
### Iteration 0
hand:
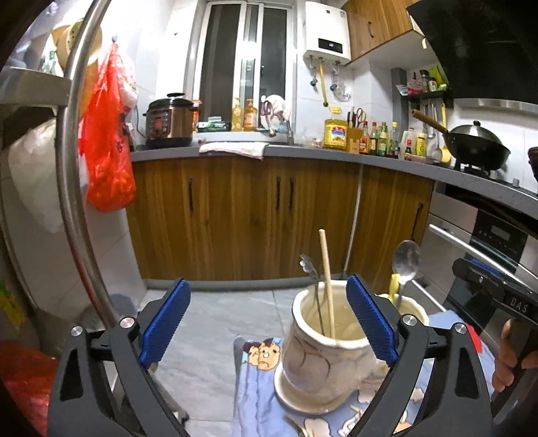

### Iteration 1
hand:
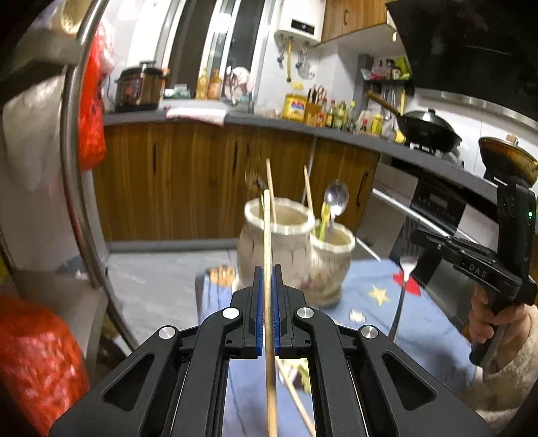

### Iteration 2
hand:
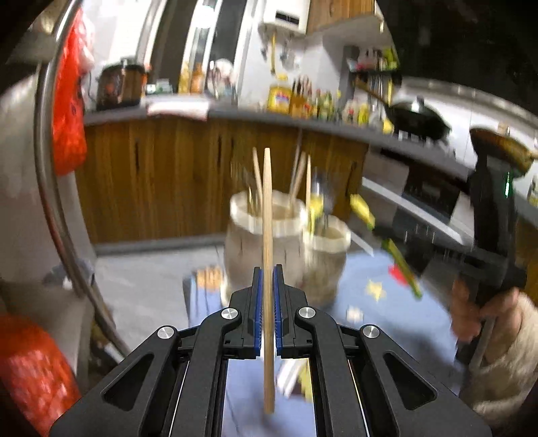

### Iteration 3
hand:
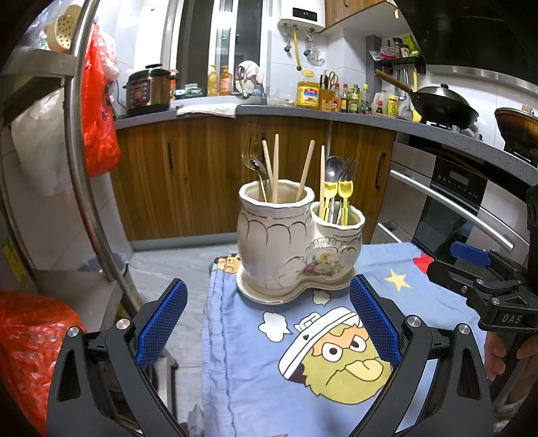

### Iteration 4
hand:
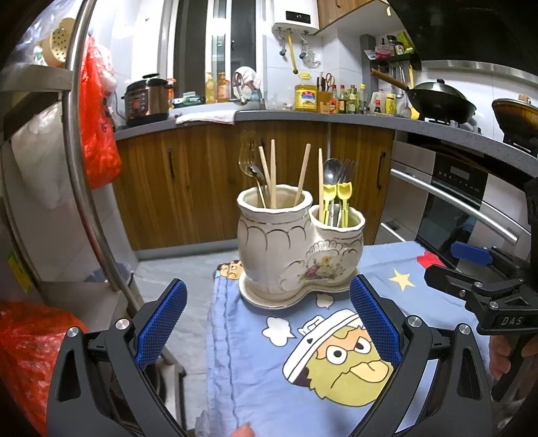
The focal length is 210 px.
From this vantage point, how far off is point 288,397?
around 6.2 inches
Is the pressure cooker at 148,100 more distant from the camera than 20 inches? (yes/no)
yes
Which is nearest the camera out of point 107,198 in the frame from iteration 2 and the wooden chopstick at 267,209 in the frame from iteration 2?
the wooden chopstick at 267,209 in the frame from iteration 2
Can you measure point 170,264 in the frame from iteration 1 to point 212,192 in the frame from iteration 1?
around 18.3 inches
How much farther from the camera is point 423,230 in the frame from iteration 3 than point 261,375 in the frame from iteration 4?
14.2 inches
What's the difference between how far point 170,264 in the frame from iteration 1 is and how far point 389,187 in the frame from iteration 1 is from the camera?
around 15.6 inches
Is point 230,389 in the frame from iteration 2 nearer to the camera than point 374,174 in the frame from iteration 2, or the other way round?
point 230,389 in the frame from iteration 2
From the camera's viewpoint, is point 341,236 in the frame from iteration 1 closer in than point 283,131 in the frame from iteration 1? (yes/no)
yes
